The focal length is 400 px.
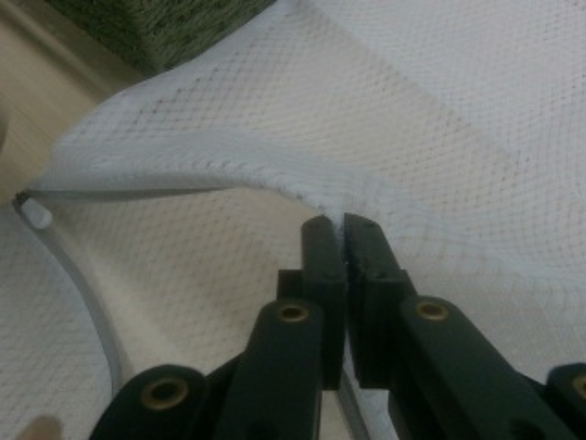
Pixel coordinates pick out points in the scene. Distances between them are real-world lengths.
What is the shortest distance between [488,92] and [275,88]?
0.448 feet

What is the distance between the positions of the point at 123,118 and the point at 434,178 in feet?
0.611

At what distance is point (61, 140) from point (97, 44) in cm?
9.8

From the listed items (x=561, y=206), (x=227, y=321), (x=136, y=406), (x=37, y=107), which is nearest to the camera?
(x=136, y=406)

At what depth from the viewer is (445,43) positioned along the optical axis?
0.880ft

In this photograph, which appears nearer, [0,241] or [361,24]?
[0,241]

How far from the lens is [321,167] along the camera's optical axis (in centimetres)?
23.0

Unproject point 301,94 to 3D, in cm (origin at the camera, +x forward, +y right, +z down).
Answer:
(25.6, 0.5, -8.1)

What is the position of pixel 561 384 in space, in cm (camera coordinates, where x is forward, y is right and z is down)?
(5.5, 3.8, 2.3)

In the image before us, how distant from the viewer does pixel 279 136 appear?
24.6 cm

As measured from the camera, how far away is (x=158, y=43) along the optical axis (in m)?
0.235

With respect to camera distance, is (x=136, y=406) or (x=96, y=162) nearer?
(x=136, y=406)

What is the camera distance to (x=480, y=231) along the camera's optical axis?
0.716ft

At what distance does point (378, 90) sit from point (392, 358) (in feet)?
0.705

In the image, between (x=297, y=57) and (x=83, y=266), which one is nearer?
(x=83, y=266)

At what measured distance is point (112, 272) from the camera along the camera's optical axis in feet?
0.670

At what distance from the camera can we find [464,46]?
26.6 centimetres

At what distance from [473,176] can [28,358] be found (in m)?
0.249

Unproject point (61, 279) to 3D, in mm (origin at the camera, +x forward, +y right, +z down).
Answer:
(201, -116, 30)

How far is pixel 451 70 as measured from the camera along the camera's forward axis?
259 mm

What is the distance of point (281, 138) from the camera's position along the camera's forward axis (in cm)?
24.5

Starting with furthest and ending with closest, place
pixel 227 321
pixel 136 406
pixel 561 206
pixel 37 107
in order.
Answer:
pixel 37 107 → pixel 561 206 → pixel 227 321 → pixel 136 406
